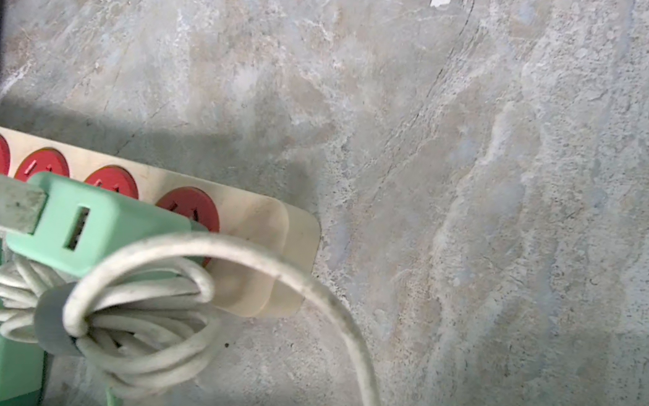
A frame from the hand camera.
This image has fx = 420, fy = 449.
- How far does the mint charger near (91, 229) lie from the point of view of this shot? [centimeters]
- 13.3 centimeters.
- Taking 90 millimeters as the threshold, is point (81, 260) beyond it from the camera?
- Yes.
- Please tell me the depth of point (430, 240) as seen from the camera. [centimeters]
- 17.1 centimeters.
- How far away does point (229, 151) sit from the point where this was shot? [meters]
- 0.222 meters.
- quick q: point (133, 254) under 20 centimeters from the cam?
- Yes.
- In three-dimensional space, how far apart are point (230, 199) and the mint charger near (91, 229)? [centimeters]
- 5.5 centimeters.
